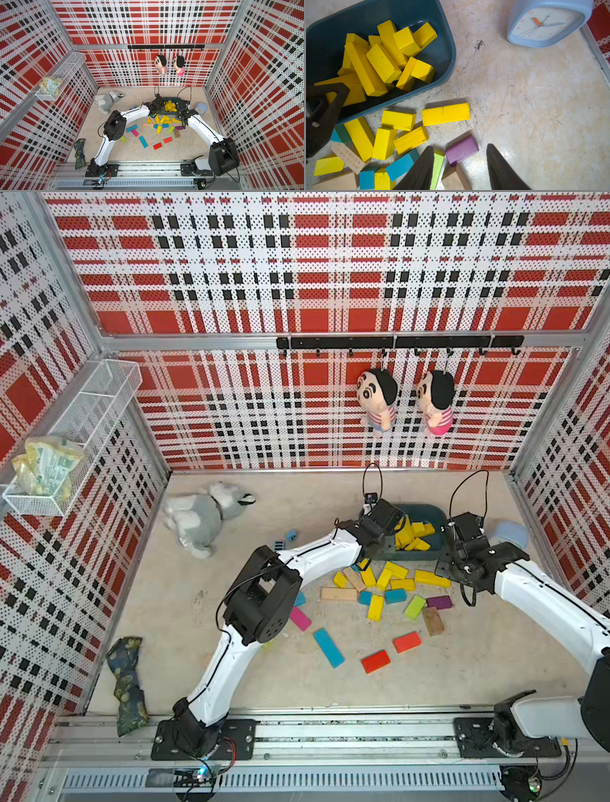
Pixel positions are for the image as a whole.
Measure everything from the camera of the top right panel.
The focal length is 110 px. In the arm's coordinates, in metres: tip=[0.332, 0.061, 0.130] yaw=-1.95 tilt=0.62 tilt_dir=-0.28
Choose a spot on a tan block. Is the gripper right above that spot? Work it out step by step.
Tan block: pixel (347, 158)
Going straight down, the gripper lands at: (463, 130)
Error right in the image ~ -0.222 m
Error up in the image ~ -0.050 m
Image right, in the arm's axes = (cos(yaw), sin(yaw)) = (cos(-1.95), sin(-1.95)) = (-0.370, -0.929)
Image up, in the arm's axes = (-sin(yaw), cos(yaw)) = (0.929, -0.370)
Move = error right * image right + error up * image up = -0.222 * (-0.370, -0.929) + (-0.050) * (0.929, -0.370) = (0.036, 0.225) m
New position = tip + move = (0.332, 0.061) + (0.036, 0.225) = (0.368, 0.286) m
Distance to move = sqrt(0.036**2 + 0.225**2) = 0.228 m
Lined up (within 0.02 m)? 0.228 >= 0.02, so no
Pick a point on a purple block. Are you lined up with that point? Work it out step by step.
Purple block: pixel (462, 152)
Going straight down, the gripper lands at: (463, 130)
Error right in the image ~ -0.002 m
Error up in the image ~ -0.035 m
Image right, in the arm's axes = (cos(yaw), sin(yaw)) = (cos(-1.95), sin(-1.95)) = (-0.370, -0.929)
Image up, in the arm's axes = (-sin(yaw), cos(yaw)) = (0.929, -0.370)
Move = error right * image right + error up * image up = -0.002 * (-0.370, -0.929) + (-0.035) * (0.929, -0.370) = (-0.032, 0.015) m
New position = tip + move = (0.332, 0.061) + (-0.032, 0.015) = (0.300, 0.076) m
Distance to move = sqrt((-0.032)**2 + 0.015**2) = 0.035 m
Lined up (within 0.02 m)? 0.035 >= 0.02, so no
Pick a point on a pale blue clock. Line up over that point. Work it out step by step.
Pale blue clock: pixel (546, 24)
Going straight down, the gripper lands at: (463, 130)
Error right in the image ~ 0.133 m
Error up in the image ~ 0.163 m
Image right, in the arm's axes = (cos(yaw), sin(yaw)) = (cos(-1.95), sin(-1.95)) = (-0.370, -0.929)
Image up, in the arm's axes = (-sin(yaw), cos(yaw)) = (0.929, -0.370)
Move = error right * image right + error up * image up = 0.133 * (-0.370, -0.929) + 0.163 * (0.929, -0.370) = (0.102, -0.184) m
New position = tip + move = (0.332, 0.061) + (0.102, -0.184) = (0.434, -0.123) m
Distance to move = sqrt(0.102**2 + (-0.184)**2) = 0.210 m
Lined up already (within 0.02 m)? 0.210 >= 0.02, so no
